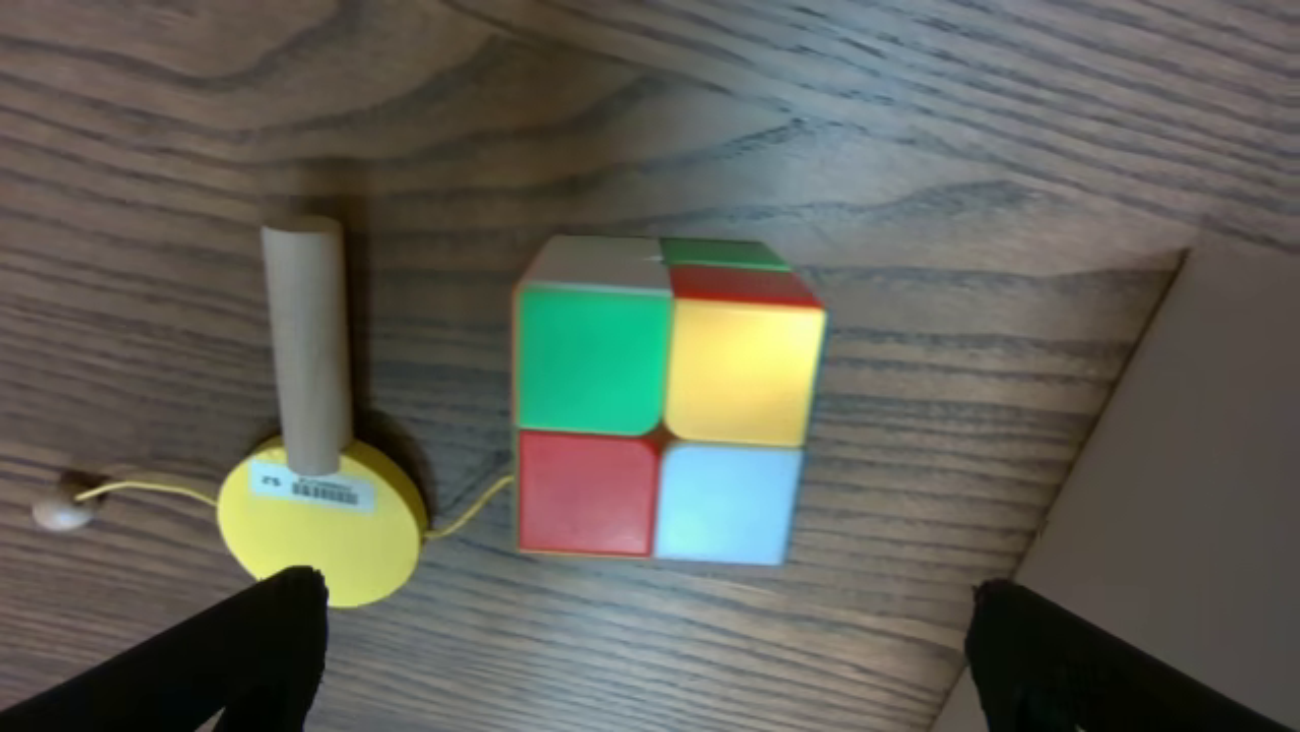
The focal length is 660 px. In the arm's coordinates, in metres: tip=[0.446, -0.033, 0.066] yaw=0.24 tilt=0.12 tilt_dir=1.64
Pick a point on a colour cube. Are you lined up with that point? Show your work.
Colour cube: at (667, 399)
Where the gripper would land: (644, 521)
Offset right in the picture: about 0.004 m
Offset up in the picture: about 0.024 m
Picture right, in the arm's axes = (cos(yaw), sin(yaw)) = (cos(0.24), sin(0.24)) = (0.971, 0.238)
Picture up, in the arm's axes = (-sin(yaw), cos(yaw)) = (-0.238, 0.971)
Move = offset right * picture right + offset up * picture up = 0.004 * (0.971, 0.238) + 0.024 * (-0.238, 0.971) = (-0.002, 0.024) m
New position = tip + move = (0.446, -0.033) + (-0.002, 0.024) = (0.444, -0.009) m
Length of the move = sqrt((-0.002)^2 + 0.024^2) = 0.024 m
Lined up (within 0.02 m)? 0.024 >= 0.02, so no
